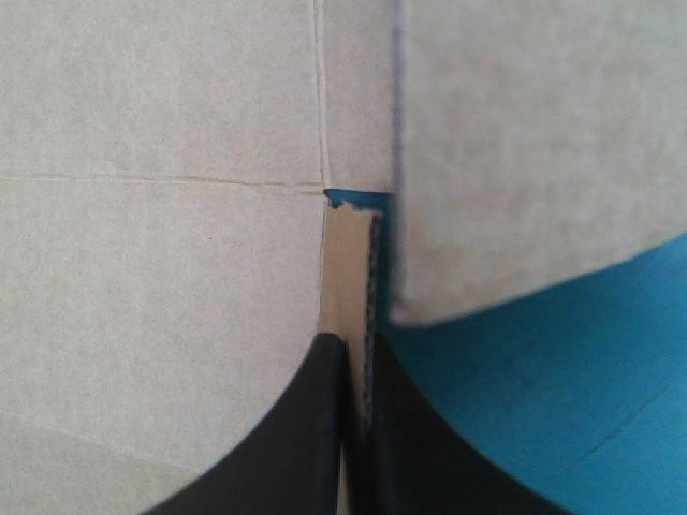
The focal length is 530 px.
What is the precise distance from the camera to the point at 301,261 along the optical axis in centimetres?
16.9

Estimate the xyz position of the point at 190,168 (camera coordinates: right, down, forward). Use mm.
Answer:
(-52, -22, 181)

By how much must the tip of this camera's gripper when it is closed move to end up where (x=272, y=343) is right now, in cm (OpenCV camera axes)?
(-2.5, 0.5, 5.4)

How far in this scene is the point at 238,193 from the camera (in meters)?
0.174

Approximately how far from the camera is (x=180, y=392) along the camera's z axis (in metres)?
0.193

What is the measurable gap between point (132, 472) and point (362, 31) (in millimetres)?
183

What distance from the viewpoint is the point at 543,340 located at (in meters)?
0.143

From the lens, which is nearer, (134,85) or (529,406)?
(529,406)

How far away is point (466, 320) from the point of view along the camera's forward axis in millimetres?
151

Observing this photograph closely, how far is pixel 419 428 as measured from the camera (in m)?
0.080

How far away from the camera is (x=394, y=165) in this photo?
153 millimetres

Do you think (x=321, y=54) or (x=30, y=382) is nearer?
(x=321, y=54)

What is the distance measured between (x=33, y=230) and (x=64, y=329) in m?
0.043

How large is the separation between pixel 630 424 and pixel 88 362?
0.623ft

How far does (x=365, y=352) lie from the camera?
0.349 feet

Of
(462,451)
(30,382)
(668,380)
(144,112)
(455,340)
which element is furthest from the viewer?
(30,382)

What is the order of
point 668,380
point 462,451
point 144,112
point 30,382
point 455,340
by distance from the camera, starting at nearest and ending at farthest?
point 462,451 < point 668,380 < point 455,340 < point 144,112 < point 30,382

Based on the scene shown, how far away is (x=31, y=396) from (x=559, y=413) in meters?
0.211

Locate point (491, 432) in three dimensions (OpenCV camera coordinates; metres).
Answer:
(0.043, 0.057, 0.153)

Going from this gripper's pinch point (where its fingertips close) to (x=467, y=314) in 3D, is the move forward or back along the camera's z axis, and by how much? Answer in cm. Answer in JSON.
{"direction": "forward", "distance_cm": 2.8}

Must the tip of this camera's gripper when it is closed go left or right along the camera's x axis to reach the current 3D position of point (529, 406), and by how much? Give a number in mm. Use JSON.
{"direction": "right", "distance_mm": 50}

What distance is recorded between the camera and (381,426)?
82 millimetres

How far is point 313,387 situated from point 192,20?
0.131m

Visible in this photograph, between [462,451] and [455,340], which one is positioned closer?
[462,451]

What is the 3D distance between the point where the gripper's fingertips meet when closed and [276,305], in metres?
0.057

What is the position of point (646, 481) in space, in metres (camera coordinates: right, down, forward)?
(0.078, 0.064, 0.137)

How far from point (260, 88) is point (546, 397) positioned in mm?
123
